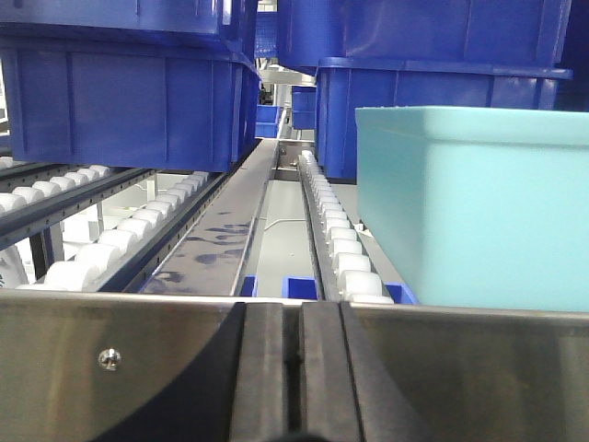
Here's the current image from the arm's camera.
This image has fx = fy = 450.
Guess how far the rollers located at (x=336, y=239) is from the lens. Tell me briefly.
Close to 0.368 metres.

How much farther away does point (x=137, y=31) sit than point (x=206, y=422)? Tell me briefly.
by 0.472 metres

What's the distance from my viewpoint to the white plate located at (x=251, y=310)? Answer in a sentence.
I can't see the white plate here.

